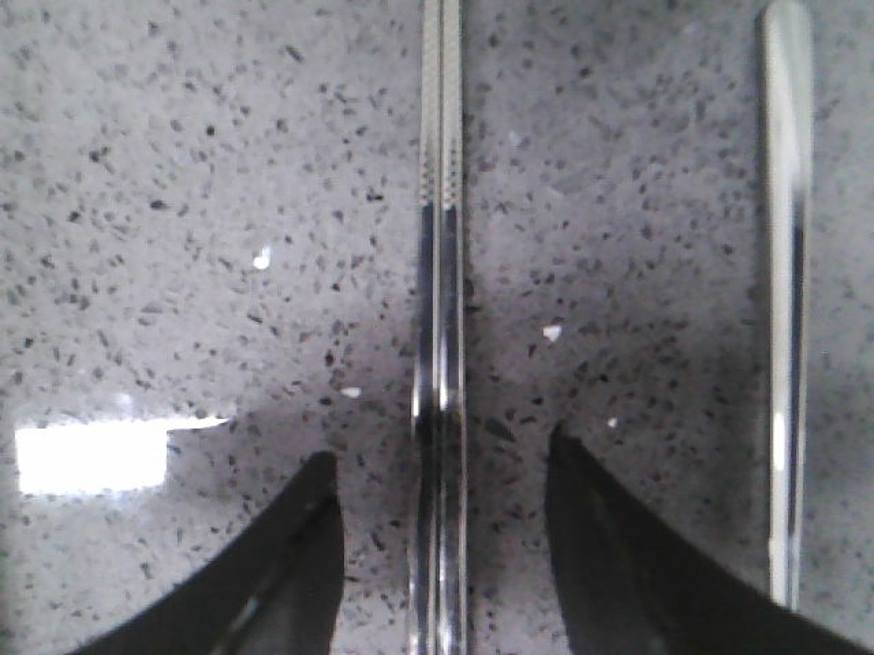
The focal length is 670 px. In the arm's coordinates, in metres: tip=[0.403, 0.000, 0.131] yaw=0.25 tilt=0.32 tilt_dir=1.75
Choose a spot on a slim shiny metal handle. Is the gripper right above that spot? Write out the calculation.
Slim shiny metal handle: at (787, 41)
Going straight down, the gripper lands at: (447, 468)
Gap right in the image ≈ 0.068 m
Gap up in the image ≈ 0.081 m
Image right, in the arm's axes = (cos(yaw), sin(yaw)) = (cos(0.25), sin(0.25)) = (0.969, 0.247)
Image up, in the arm's axes = (-sin(yaw), cos(yaw)) = (-0.247, 0.969)
Move = gap right × image right + gap up × image up = 0.068 × (0.969, 0.247) + 0.081 × (-0.247, 0.969) = (0.046, 0.095) m
Goal = tip + move = (0.403, 0.000) + (0.046, 0.095) = (0.449, 0.095) m
Distance to move = √(0.046² + 0.095²) = 0.106 m
Lined up (within 0.02 m)? 0.106 ≥ 0.02, so no
